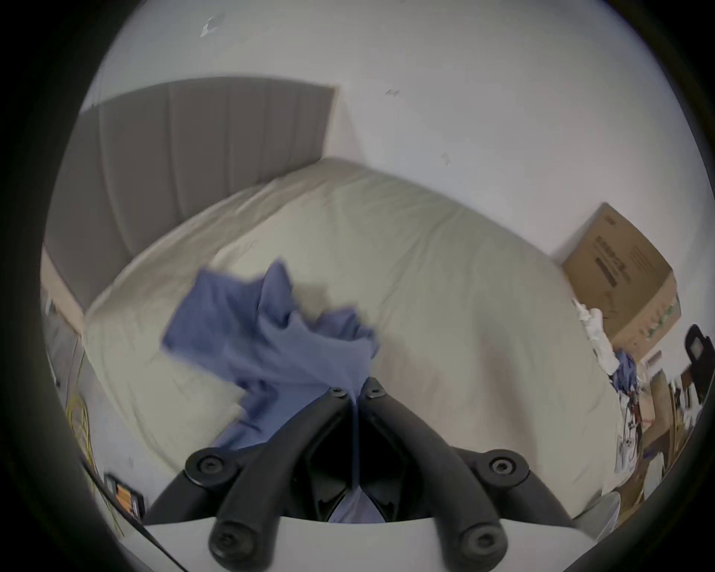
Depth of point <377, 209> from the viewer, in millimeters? around 613 millimeters
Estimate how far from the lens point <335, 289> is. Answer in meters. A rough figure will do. around 0.37 meters
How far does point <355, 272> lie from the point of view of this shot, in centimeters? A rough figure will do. around 41 centimeters
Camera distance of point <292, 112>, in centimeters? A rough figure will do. around 54 centimeters
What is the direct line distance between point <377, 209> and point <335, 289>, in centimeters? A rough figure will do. around 36 centimeters
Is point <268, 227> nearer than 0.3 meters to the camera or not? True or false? false
